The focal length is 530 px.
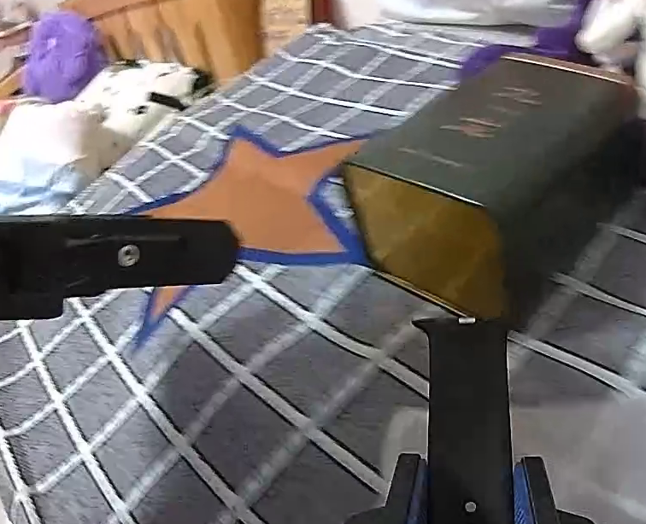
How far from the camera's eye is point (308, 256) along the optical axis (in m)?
0.263

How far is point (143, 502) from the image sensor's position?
0.189 m

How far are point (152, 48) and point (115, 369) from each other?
1.311 metres

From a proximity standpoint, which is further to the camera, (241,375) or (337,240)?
(337,240)

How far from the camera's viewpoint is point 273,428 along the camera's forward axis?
7.59 inches

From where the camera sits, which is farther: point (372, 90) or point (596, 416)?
point (372, 90)

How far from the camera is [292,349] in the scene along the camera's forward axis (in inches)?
8.66

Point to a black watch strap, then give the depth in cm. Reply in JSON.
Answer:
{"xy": [469, 465], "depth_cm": 11.1}

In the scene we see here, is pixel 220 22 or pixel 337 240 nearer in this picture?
pixel 337 240

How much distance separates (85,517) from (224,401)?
0.271ft

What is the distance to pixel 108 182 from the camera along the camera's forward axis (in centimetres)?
40.0

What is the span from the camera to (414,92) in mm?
365

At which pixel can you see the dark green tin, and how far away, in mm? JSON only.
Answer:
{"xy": [494, 184], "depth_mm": 164}

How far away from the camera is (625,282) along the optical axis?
19.1cm

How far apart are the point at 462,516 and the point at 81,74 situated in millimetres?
1850

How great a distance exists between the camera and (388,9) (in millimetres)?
513

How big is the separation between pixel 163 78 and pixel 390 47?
941 mm

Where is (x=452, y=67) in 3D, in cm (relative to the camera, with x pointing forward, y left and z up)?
(38.2, -9.2, 15.3)

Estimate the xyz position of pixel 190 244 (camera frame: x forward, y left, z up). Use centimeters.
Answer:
(14.7, 3.8, 0.6)
